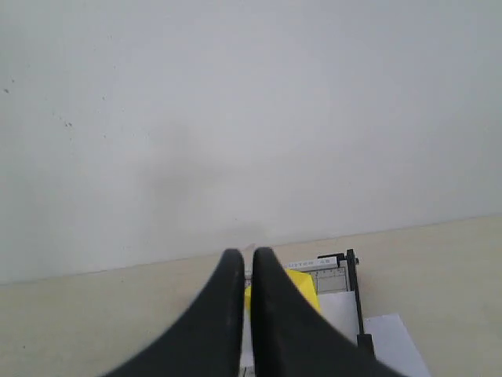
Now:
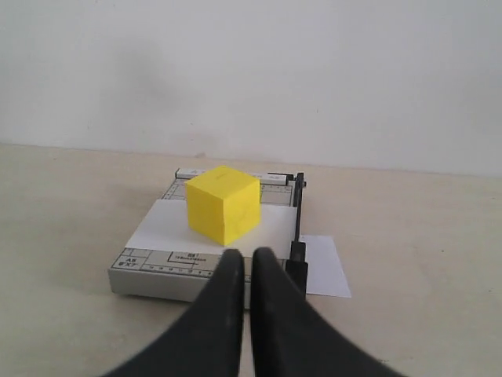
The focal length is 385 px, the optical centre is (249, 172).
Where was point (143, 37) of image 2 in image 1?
[178, 156]
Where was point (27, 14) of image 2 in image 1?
[79, 159]
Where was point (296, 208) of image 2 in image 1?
[353, 292]
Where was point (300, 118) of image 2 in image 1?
[336, 193]
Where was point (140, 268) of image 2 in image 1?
out of view
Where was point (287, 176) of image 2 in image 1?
[337, 256]
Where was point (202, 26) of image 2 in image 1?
[227, 135]
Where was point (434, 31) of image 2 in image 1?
[442, 90]
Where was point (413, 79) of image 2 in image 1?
[435, 136]
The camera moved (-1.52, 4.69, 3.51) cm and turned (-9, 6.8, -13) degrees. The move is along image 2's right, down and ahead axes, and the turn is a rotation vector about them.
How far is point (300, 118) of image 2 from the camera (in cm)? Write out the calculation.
In image 1: (336, 193)
Lens distortion: small
Without the rotation = (336, 193) rotated by (9, -6.8, 13) degrees = (289, 147)
Shift in y = 147 − 118 = 29 px
Pixels from centre = 147 − 172 = -25 px
Depth = (focal length × move down − pixels from centre × move ahead) / shift = (385 × 4.69 − (-25) × 3.51) / 29 = (1805.65 − (-87.75)) / 29 = 1893.4 / 29 = 65.3 cm
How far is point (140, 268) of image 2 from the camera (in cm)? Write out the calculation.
In image 1: out of view, so can't triangulate
Depth by eye ≈ 39.4 cm
